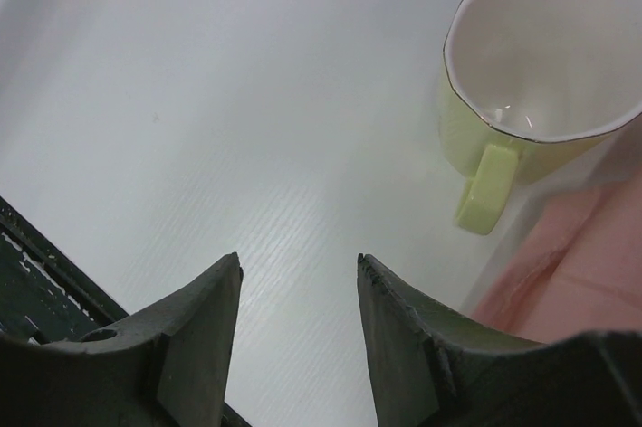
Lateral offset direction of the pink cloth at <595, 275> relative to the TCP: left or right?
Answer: right
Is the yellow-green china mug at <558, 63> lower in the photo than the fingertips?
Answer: no
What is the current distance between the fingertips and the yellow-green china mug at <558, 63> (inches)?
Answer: 7.3
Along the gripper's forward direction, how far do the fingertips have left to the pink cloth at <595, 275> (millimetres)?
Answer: 19
